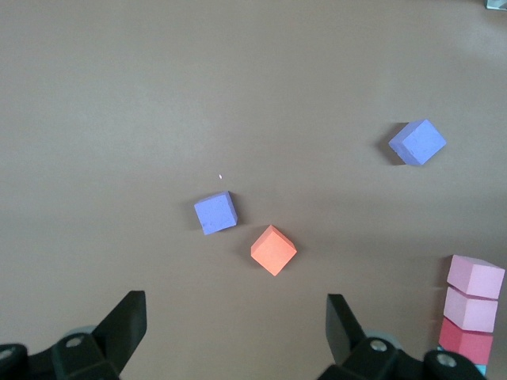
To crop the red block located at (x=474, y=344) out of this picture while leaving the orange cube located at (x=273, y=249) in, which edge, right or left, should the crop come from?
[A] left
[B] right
[B] right
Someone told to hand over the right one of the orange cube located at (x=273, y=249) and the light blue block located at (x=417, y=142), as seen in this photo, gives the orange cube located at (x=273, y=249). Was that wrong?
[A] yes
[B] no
[A] yes
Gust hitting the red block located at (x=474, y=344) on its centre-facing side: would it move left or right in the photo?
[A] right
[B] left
[A] right
